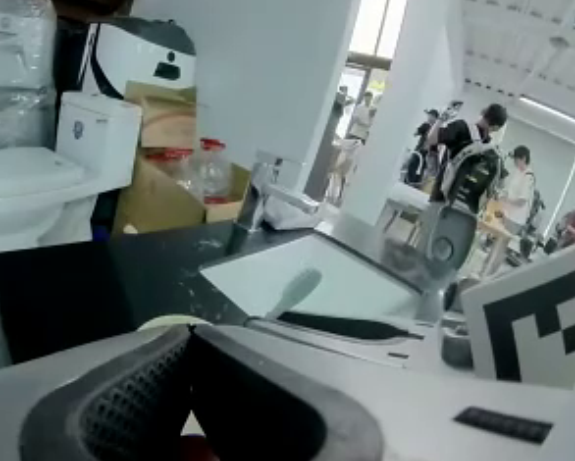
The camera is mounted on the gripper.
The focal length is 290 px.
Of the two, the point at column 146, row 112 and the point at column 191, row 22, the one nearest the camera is the point at column 146, row 112.
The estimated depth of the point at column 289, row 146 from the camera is 1.4 m.
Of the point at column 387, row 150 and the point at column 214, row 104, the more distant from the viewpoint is the point at column 387, row 150.
